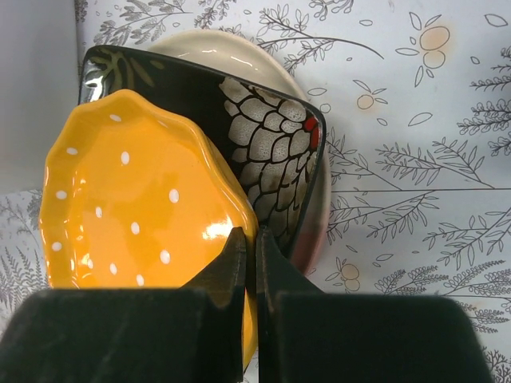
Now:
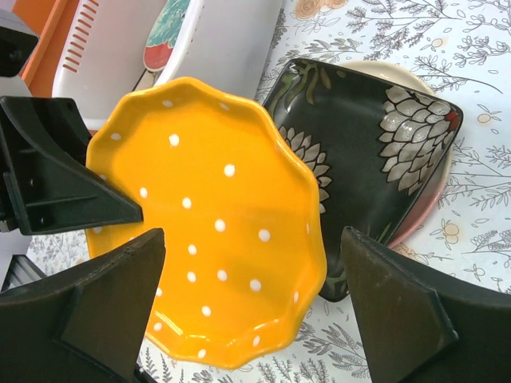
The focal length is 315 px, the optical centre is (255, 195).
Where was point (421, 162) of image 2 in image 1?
[288, 196]
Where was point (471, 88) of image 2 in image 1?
[341, 54]
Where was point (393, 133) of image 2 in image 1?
[246, 149]
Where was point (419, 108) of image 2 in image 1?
[268, 110]
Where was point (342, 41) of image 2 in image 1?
out of view
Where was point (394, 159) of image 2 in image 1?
[256, 188]
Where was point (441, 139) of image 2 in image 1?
[304, 162]
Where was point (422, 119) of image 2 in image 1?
[277, 126]
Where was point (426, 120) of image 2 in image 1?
[282, 129]
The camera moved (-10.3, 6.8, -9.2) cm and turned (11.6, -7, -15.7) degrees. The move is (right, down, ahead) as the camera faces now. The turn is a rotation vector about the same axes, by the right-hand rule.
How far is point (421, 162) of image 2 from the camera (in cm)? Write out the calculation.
In image 1: (288, 196)
Lens distortion: small
With the camera's turn undone = (288, 196) rotated by (-11.6, 7, 15.7) degrees = (318, 276)
Disparity in y = 276 - 162 = 114 px
Pixels from centre = 276 - 195 = 81 px
Depth = (focal length × move down - pixels from centre × move ahead) / disparity = (315 × 6.8 - 81 × (-9.2)) / 114 = (2142 - (-745.2)) / 114 = 2887.2 / 114 = 25.3 cm
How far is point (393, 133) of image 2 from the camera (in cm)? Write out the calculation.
In image 1: (246, 149)
Lens distortion: small
With the camera's turn undone = (246, 149) rotated by (-11.6, 7, 15.7) degrees = (288, 217)
Disparity in x = 288 - 393 = -105 px
Pixels from centre = 288 - 255 = 33 px
Depth = (focal length × move right - pixels from centre × move ahead) / disparity = (315 × (-10.3) - 33 × (-9.2)) / (-105) = (-3244.5 - (-303.6)) / (-105) = -2940.9 / (-105) = 28.0 cm
